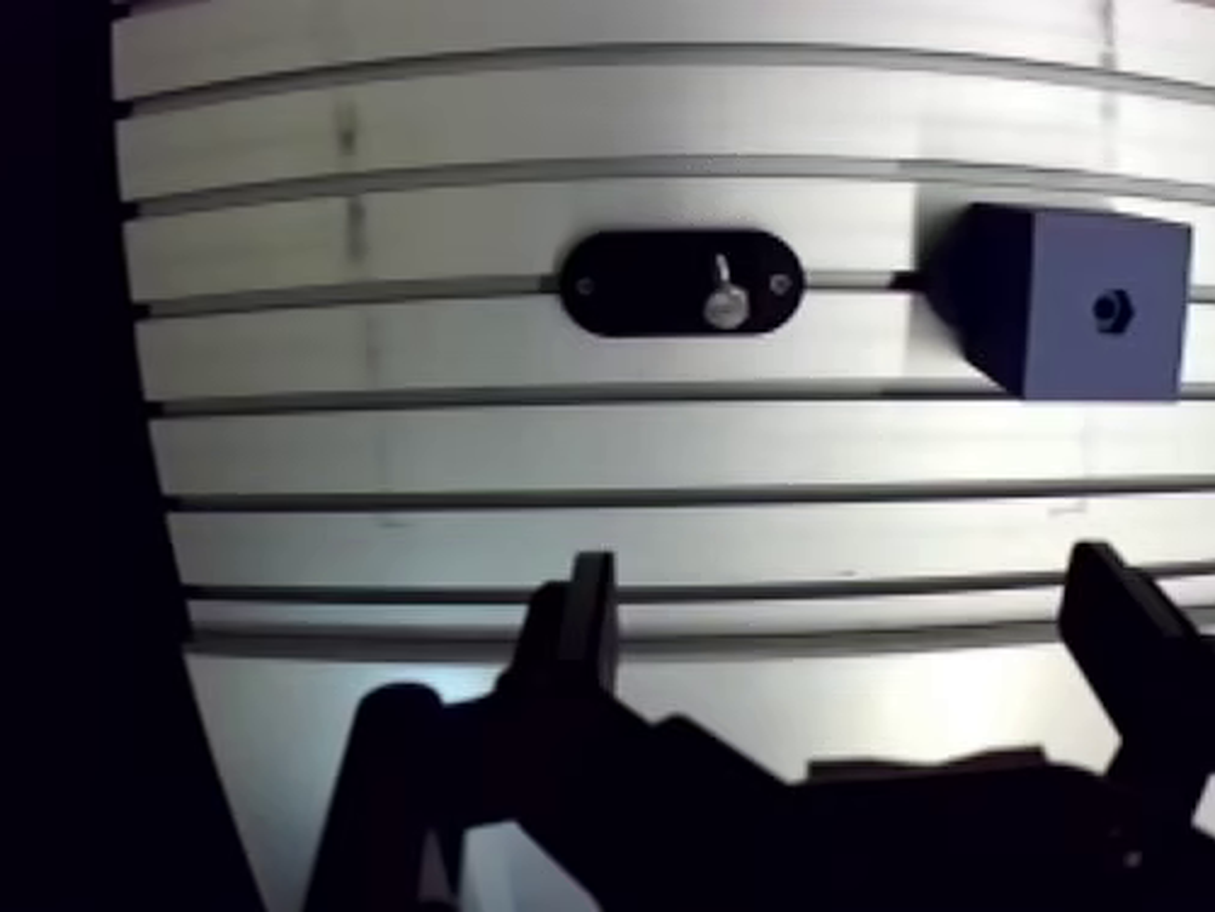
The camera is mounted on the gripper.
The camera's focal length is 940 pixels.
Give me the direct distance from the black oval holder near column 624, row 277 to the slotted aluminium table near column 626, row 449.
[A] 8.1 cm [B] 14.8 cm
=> [A] 8.1 cm
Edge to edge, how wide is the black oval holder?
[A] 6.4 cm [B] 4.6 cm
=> [B] 4.6 cm
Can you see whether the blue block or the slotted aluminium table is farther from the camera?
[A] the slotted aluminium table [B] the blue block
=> [A] the slotted aluminium table
